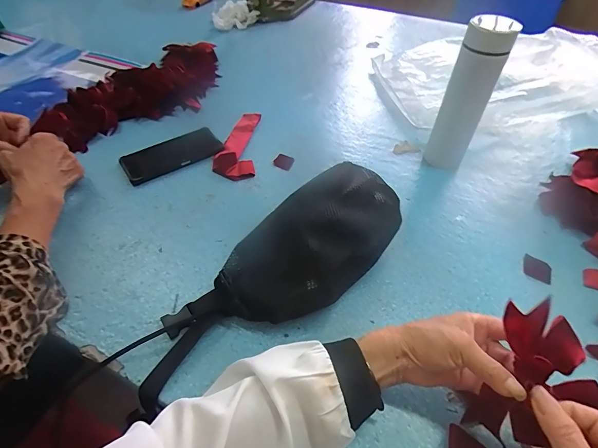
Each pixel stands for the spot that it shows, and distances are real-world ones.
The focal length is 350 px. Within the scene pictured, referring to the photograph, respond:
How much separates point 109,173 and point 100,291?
0.780 ft

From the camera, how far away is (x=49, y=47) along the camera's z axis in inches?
37.65

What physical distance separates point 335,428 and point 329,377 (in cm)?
4.0

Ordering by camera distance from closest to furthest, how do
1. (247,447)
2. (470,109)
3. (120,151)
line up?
(247,447), (470,109), (120,151)

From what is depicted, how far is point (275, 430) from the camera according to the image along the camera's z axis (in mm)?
287

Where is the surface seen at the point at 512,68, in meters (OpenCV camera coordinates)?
(0.484, -0.353, 0.789)

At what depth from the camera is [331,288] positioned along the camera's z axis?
1.289 feet

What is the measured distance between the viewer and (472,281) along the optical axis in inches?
17.65

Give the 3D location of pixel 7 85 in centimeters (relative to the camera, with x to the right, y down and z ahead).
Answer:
(-65.5, -31.3, 78.6)

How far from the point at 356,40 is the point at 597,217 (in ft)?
2.334

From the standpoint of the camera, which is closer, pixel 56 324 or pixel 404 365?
pixel 404 365

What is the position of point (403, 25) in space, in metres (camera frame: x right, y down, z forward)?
(0.300, -0.567, 1.000)

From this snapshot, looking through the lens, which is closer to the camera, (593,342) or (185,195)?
(593,342)

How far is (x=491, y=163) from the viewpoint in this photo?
606 millimetres

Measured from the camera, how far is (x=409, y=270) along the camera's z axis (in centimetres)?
45.9

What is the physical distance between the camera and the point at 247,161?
0.602 m

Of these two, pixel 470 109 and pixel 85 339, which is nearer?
pixel 85 339

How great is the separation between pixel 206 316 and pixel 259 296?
0.223 ft

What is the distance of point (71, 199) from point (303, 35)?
71.9cm

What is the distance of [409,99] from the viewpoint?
0.713 m

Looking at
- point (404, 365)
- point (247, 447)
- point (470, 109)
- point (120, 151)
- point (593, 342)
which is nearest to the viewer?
point (247, 447)

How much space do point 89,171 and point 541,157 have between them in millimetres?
772

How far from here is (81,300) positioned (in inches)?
16.69
